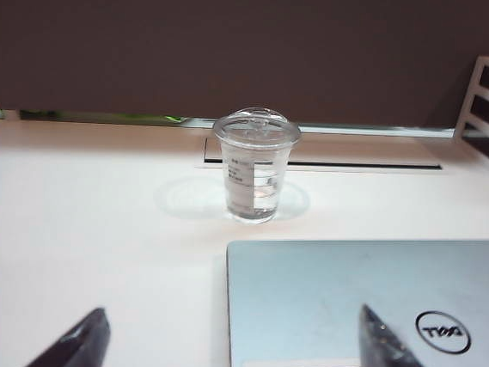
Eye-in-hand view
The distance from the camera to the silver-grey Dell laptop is 32.8 cm.
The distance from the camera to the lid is 40.7 cm.
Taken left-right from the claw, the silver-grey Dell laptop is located 16.5 cm to the right.
